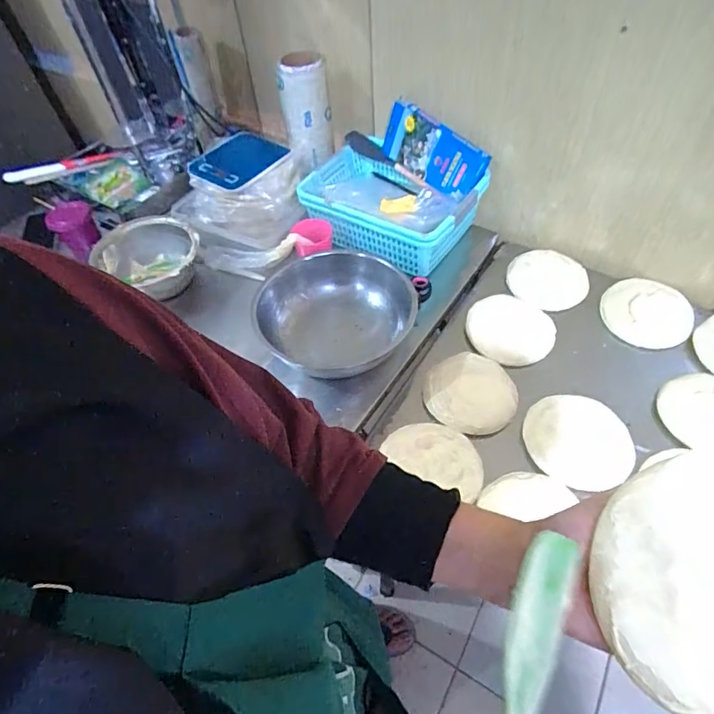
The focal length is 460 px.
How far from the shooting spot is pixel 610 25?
2.086 ft

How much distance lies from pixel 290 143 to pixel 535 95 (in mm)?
503

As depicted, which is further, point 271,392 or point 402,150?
point 402,150

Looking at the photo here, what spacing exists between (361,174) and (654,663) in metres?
0.96

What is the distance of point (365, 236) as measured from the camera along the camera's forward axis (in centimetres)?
87.0

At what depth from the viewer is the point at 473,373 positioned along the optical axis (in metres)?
0.75

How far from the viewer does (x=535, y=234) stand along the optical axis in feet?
3.10

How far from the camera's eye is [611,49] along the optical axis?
65.4 cm

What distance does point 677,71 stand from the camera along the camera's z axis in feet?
2.08

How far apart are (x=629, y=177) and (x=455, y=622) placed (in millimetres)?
1043

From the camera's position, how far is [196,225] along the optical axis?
3.037ft

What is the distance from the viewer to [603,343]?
78.3 cm

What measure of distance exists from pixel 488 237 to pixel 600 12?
15.16 inches

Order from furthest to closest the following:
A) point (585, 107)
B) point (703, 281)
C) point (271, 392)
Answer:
point (703, 281)
point (585, 107)
point (271, 392)

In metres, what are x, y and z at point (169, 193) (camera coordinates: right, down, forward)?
(-0.389, -0.341, 0.964)

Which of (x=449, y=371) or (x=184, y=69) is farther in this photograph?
(x=184, y=69)

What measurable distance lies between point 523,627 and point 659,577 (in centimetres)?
9.3

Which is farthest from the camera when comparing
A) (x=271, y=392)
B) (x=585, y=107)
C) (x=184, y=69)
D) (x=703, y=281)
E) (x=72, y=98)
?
(x=72, y=98)

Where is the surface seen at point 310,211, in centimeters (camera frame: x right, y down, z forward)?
(-9.0, -28.0, 89.4)

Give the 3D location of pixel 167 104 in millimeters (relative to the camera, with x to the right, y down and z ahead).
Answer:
(-430, -573, 1054)

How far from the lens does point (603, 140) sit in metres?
0.75

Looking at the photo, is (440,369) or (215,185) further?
(215,185)

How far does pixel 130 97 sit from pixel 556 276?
3.454 feet
